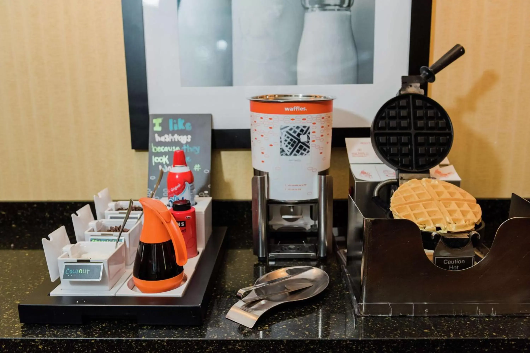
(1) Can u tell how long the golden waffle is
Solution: Approximately 0.20 metres.
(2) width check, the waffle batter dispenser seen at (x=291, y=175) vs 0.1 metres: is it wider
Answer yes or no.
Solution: yes
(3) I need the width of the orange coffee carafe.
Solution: Best guess: 0.10 metres.
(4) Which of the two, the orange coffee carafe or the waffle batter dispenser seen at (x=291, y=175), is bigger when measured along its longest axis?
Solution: That's the waffle batter dispenser.
